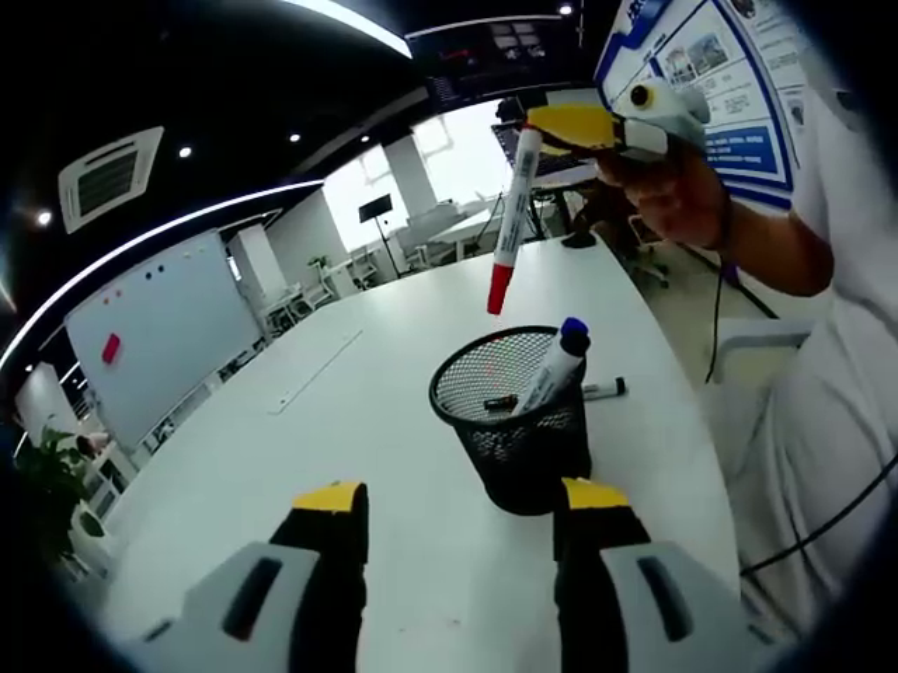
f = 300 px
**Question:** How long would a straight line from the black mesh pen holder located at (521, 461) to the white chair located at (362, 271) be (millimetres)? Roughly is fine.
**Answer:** 5262mm.

